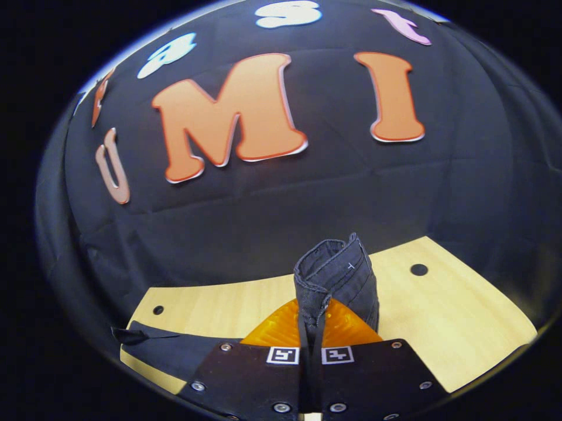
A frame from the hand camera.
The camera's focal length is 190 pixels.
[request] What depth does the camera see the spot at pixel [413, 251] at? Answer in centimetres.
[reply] Around 47.8 cm.
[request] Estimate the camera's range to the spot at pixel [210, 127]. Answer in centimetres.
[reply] The spot at pixel [210, 127] sits about 38.0 cm away.
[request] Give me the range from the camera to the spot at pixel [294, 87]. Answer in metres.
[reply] About 0.342 m.
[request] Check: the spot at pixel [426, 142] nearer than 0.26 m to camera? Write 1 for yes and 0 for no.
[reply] 0
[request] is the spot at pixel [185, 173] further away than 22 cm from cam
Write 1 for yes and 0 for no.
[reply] 1
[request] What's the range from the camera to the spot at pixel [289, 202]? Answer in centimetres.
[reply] It's roughly 45.5 cm from the lens.
